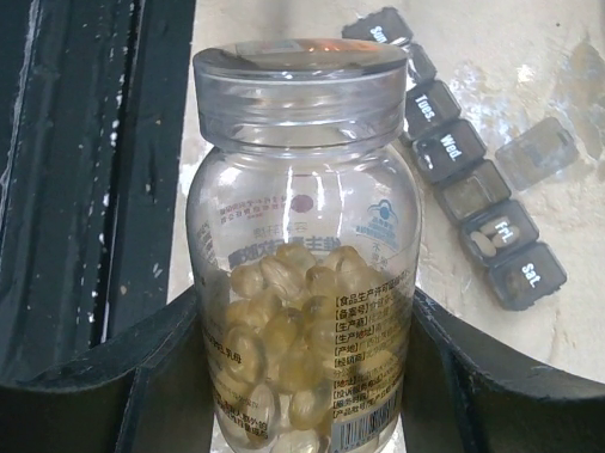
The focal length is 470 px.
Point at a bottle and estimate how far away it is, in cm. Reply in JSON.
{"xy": [305, 203], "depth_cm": 8.4}
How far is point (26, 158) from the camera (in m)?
0.289
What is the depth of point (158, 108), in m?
0.305
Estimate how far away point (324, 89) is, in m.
0.073
